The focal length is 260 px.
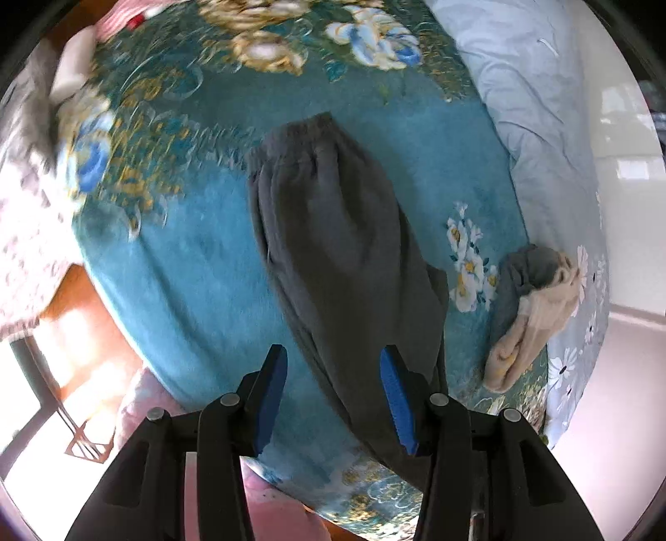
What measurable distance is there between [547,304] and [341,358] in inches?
15.57

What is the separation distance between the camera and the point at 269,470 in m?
0.32

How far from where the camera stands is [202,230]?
0.870ft

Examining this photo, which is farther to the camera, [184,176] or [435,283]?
[435,283]

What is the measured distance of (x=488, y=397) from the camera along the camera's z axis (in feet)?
1.52

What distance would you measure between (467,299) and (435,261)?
105mm

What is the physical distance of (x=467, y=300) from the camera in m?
0.41

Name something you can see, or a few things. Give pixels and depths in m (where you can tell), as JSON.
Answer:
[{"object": "teal flowered blanket", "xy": [187, 258], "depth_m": 0.261}, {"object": "pale blue duvet", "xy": [520, 83]}]

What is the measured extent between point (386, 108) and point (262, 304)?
13.75 inches

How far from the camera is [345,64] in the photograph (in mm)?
301

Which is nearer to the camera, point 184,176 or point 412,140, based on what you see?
point 184,176

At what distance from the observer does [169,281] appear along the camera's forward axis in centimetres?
25.5

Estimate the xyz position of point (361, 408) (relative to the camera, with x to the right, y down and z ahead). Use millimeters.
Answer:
(41, 169, 318)

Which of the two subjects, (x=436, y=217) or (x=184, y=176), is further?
(x=436, y=217)

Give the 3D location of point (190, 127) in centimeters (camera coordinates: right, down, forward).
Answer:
(-17.8, -19.8, 24.2)

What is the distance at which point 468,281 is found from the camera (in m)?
0.41

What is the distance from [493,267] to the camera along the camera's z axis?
432 mm

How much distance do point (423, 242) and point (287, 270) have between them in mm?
211
